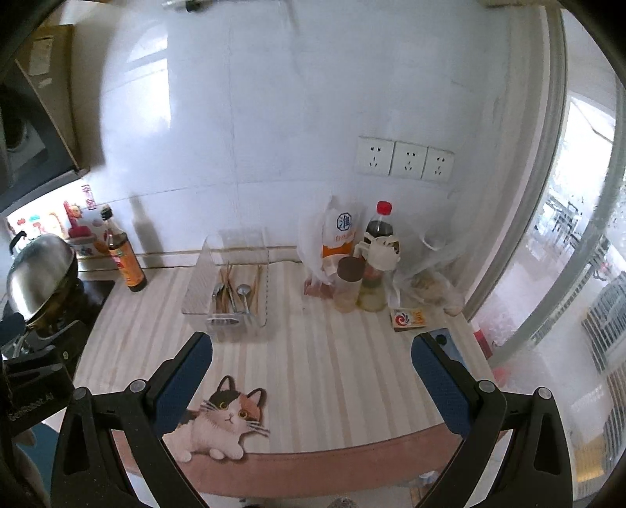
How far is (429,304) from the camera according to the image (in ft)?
1.706

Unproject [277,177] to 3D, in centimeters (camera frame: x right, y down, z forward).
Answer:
(-7.7, -19.7, 50.7)

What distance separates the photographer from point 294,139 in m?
0.452

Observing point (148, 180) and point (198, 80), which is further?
point (148, 180)

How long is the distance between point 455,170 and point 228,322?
63.5 cm

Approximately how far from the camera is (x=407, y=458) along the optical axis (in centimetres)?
29.0

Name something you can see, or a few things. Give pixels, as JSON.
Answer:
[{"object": "tray", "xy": [235, 313]}]

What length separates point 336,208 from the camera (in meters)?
0.555

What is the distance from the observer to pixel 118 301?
49.9cm

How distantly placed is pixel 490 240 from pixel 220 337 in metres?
0.685

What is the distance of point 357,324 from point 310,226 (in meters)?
0.239

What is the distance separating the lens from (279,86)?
1.217ft

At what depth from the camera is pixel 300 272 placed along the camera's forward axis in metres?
0.629

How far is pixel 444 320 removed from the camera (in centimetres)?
51.8

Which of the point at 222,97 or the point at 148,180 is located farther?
the point at 148,180

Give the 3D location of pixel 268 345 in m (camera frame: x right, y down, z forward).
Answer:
(-0.088, 0.160, 0.462)

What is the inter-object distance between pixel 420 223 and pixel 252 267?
47.6 cm

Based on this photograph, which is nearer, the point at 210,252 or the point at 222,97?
the point at 222,97
